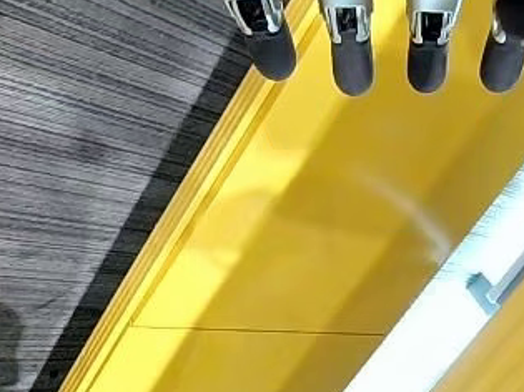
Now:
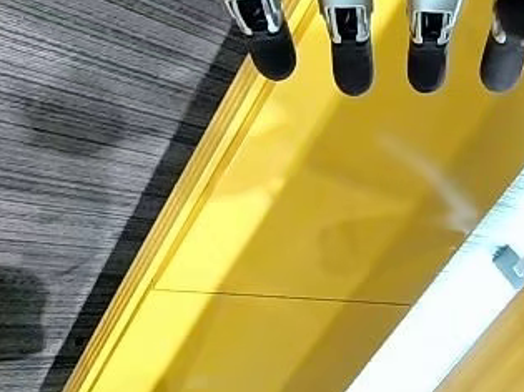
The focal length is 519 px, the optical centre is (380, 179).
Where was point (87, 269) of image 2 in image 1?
[64, 303]
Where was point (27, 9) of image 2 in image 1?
[15, 56]
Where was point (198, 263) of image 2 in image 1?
[177, 300]
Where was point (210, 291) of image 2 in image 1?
[188, 326]
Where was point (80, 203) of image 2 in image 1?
[59, 238]
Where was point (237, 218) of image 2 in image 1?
[215, 257]
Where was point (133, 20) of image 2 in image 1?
[118, 65]
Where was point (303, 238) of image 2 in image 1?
[279, 274]
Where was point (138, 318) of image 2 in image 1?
[117, 354]
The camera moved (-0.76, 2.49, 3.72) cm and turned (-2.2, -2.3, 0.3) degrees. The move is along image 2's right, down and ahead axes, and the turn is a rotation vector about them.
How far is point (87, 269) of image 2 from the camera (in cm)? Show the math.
Match in image 1: (64, 303)
Lens distortion: small
Corrected for the turn = (64, 303) rotated by (2.2, 2.3, -0.3) degrees = (95, 281)
Shift in y = 281 − 269 = 12 px
Pixels from centre = 281 − 179 = 102 px
Depth = (focal length × move down − pixels from centre × move ahead) / shift = (519 × 2.49 − 102 × 3.72) / 12 = (1292.31 − 379.44) / 12 = 912.87 / 12 = 76.1 cm
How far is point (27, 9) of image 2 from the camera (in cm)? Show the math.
Match in image 1: (15, 56)
Lens distortion: small
Corrected for the turn = (15, 56) rotated by (2.2, 2.3, -0.3) degrees = (41, 40)
Shift in y = 40 − 9 = 31 px
Pixels from centre = 40 − 179 = -139 px
Depth = (focal length × move down − pixels from centre × move ahead) / shift = (519 × 2.49 − (-139) × 3.72) / 31 = (1292.31 − (-517.08)) / 31 = 1809.39 / 31 = 58.4 cm
